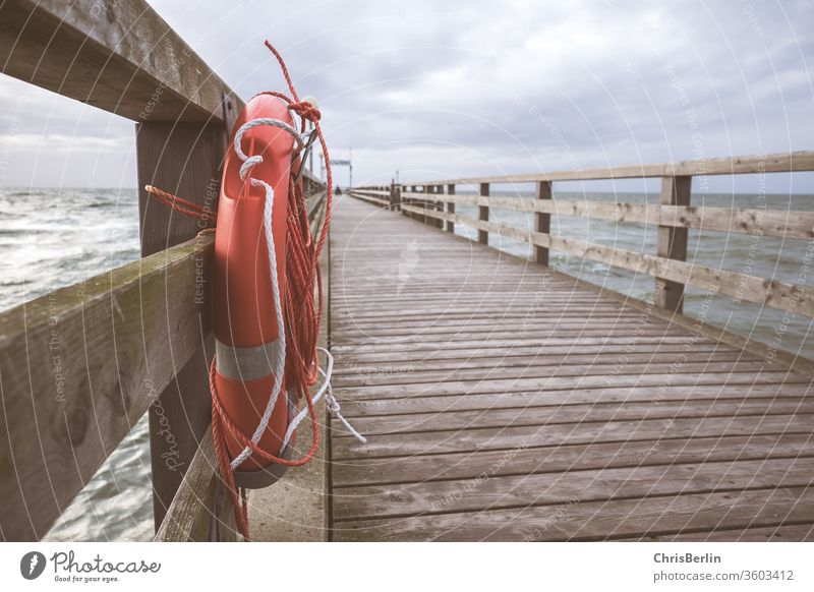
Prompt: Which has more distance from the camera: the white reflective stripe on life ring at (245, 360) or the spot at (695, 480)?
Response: That's the spot at (695, 480).

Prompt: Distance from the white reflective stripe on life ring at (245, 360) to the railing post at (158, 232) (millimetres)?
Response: About 433 mm.

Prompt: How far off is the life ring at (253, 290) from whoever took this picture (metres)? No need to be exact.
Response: Roughly 1.19 m from the viewpoint.

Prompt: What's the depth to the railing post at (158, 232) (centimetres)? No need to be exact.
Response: Maybe 147 cm.

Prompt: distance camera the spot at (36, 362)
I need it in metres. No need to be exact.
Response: Depth: 0.68 m.

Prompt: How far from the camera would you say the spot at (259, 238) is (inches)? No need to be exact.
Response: I'd estimate 47 in.

